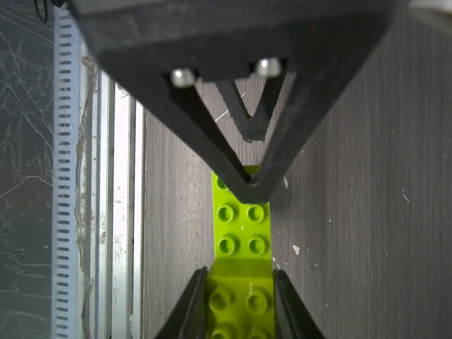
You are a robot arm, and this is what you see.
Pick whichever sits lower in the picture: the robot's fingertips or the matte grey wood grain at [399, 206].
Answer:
the robot's fingertips
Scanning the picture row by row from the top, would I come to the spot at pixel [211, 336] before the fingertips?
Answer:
no
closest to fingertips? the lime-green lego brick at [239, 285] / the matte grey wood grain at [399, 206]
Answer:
lime-green lego brick
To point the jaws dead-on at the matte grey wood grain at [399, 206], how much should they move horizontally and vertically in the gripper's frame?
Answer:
6.6 inches to the right, then 1.5 inches down
